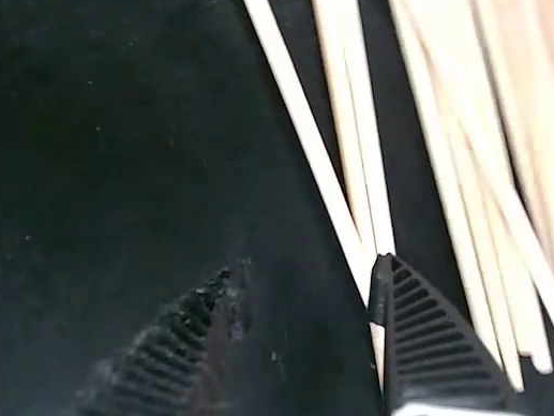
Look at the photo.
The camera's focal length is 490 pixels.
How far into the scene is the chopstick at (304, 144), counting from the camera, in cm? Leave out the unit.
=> 13.9
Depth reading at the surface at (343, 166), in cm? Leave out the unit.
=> 14.4
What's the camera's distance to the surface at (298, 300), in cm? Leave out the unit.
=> 14.9
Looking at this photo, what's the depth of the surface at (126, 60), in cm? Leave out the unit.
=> 13.1
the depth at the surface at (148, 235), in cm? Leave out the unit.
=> 14.0
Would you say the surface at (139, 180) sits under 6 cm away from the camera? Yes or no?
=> no
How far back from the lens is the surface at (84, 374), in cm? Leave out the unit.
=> 14.4
